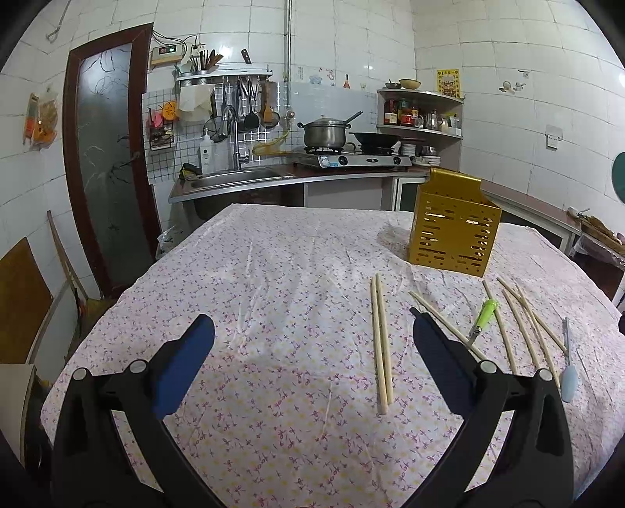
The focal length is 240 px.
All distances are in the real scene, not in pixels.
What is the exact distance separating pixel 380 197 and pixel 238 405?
142.5 centimetres

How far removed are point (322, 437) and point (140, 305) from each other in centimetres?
28.7

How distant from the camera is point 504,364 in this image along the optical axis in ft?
0.627

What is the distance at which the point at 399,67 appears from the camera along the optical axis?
5.409ft

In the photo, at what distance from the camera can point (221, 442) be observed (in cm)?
13.9

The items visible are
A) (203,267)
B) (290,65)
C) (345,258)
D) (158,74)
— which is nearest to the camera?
(203,267)

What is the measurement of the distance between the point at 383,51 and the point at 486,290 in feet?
7.150

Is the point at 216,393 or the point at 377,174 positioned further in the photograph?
the point at 377,174

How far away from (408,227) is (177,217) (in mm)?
1386

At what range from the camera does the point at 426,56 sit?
154.5 cm

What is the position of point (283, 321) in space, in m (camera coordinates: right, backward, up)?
(-0.034, -0.278, -0.086)

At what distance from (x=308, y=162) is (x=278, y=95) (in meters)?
0.571

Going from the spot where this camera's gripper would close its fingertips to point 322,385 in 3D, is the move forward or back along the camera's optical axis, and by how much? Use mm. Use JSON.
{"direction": "forward", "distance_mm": 68}

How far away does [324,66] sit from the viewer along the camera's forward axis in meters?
1.393

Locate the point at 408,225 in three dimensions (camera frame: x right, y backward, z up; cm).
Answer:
(23.3, -55.6, 5.8)

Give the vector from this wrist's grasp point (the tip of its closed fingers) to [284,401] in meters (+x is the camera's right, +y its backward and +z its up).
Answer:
(-0.024, -0.052, -0.100)

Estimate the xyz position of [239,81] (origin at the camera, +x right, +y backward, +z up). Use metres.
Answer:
(-0.434, -1.134, 1.002)

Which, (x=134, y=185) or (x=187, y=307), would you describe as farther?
(x=134, y=185)

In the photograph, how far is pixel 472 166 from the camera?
159.7cm

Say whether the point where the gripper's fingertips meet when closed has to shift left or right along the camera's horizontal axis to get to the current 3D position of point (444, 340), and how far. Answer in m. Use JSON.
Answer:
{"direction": "right", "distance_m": 0.053}

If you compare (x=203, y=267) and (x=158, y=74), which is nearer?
(x=203, y=267)

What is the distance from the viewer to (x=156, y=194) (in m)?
1.268

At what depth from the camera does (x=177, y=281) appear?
1.080 ft

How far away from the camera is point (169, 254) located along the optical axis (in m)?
0.403

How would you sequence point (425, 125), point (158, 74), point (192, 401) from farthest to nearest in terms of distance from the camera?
point (425, 125), point (158, 74), point (192, 401)

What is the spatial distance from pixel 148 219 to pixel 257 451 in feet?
5.229

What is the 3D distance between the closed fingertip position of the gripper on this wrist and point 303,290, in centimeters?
20.4
